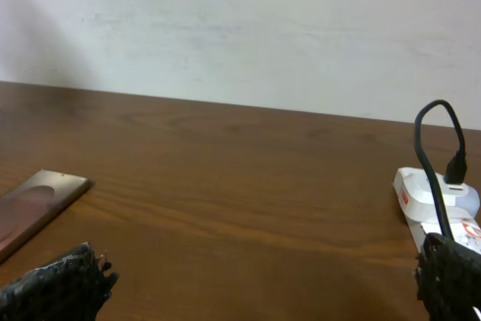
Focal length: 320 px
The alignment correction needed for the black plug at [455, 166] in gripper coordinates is 21.0 cm right and 7.8 cm down.
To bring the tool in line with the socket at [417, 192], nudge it right.
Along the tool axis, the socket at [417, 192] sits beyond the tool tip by 20.4 cm.
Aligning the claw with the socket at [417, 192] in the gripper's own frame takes 16.6 cm right and 9.8 cm down.
